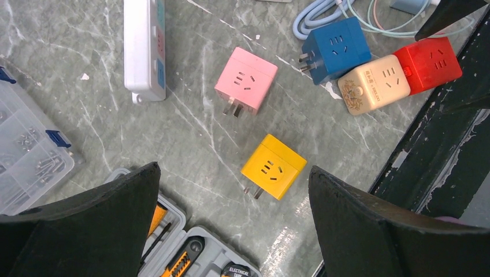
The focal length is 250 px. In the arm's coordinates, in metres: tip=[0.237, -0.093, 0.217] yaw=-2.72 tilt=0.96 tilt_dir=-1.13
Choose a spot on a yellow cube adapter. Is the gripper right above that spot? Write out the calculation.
Yellow cube adapter: at (274, 165)
Spot straight below the gripper: (243, 162)
Gap right in the image ~ 0.039 m
Gap up in the image ~ -0.002 m
Image right, in the arm's axes = (cos(yaw), sin(yaw)) = (cos(-2.72), sin(-2.72)) = (-0.912, -0.409)
Image up, in the arm's axes = (-sin(yaw), cos(yaw)) = (0.409, -0.912)
Move = gap right * image right + gap up * image up = 0.039 * (-0.912, -0.409) + (-0.002) * (0.409, -0.912) = (-0.036, -0.014) m
Target = tip + move = (0.237, -0.093) + (-0.036, -0.014) = (0.201, -0.107) m
Length of the move = sqrt((-0.036)**2 + (-0.014)**2) = 0.039 m
Lined up (within 0.02 m)? 0.039 >= 0.02, so no
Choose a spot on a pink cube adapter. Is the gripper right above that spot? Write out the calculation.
Pink cube adapter: at (247, 76)
Spot straight below the gripper: (243, 162)
Gap right in the image ~ 0.005 m
Gap up in the image ~ 0.105 m
Image right, in the arm's axes = (cos(yaw), sin(yaw)) = (cos(-2.72), sin(-2.72)) = (-0.912, -0.409)
Image up, in the arm's axes = (-sin(yaw), cos(yaw)) = (0.409, -0.912)
Move = gap right * image right + gap up * image up = 0.005 * (-0.912, -0.409) + 0.105 * (0.409, -0.912) = (0.038, -0.098) m
Target = tip + move = (0.237, -0.093) + (0.038, -0.098) = (0.275, -0.191) m
Length of the move = sqrt(0.038**2 + (-0.098)**2) = 0.105 m
Lined up (within 0.02 m)? 0.105 >= 0.02, so no
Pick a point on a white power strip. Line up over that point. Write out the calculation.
White power strip: at (143, 11)
Spot straight below the gripper: (243, 162)
Gap right in the image ~ -0.115 m
Gap up in the image ~ 0.173 m
Image right, in the arm's axes = (cos(yaw), sin(yaw)) = (cos(-2.72), sin(-2.72)) = (-0.912, -0.409)
Image up, in the arm's axes = (-sin(yaw), cos(yaw)) = (0.409, -0.912)
Move = gap right * image right + gap up * image up = -0.115 * (-0.912, -0.409) + 0.173 * (0.409, -0.912) = (0.176, -0.111) m
Target = tip + move = (0.237, -0.093) + (0.176, -0.111) = (0.413, -0.204) m
Length of the move = sqrt(0.176**2 + (-0.111)**2) = 0.208 m
Already lined up (within 0.02 m)? 0.208 >= 0.02, so no
